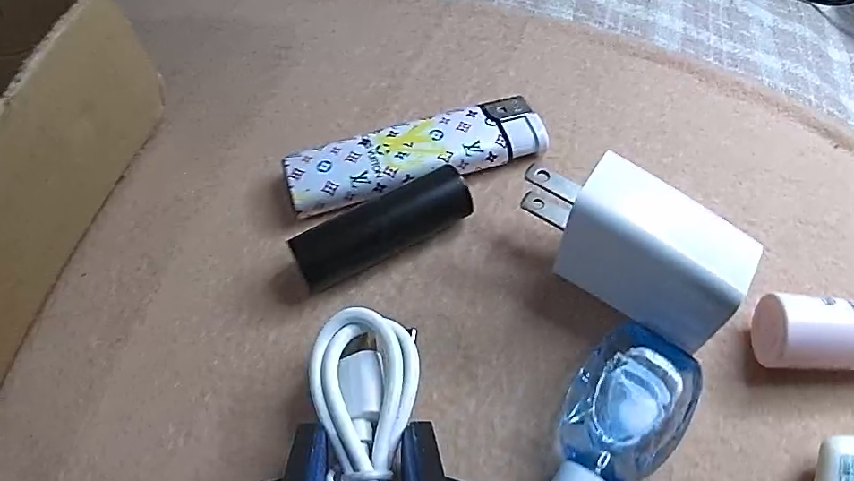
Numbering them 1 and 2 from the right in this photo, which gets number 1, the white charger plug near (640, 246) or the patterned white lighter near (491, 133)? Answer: The white charger plug.
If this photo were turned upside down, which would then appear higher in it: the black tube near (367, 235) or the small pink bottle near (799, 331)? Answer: The small pink bottle.
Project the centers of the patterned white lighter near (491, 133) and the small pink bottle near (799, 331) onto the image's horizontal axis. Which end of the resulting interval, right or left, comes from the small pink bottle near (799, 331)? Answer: Right.
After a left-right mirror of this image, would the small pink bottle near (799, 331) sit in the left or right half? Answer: Left.
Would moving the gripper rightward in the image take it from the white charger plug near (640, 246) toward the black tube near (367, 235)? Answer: No.
